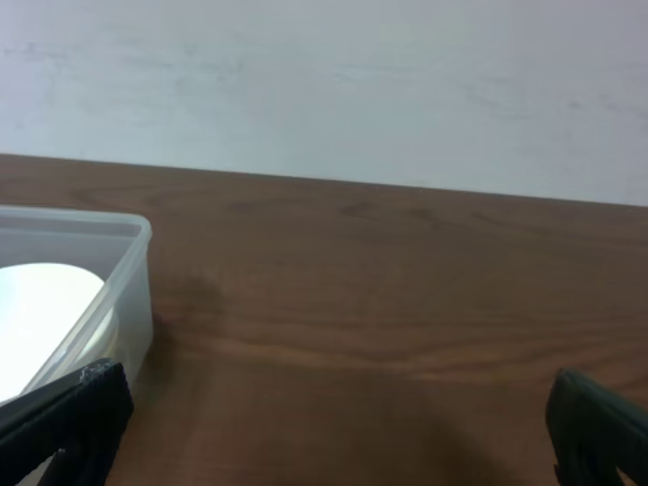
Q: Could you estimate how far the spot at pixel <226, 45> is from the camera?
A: about 0.519 m
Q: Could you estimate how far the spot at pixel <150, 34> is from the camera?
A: about 0.521 m
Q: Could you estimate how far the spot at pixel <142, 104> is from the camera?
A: about 0.565 m
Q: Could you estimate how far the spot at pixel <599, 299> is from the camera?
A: about 0.409 m
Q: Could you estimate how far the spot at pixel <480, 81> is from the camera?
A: about 0.521 m
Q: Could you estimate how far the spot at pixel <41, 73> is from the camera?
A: about 0.557 m
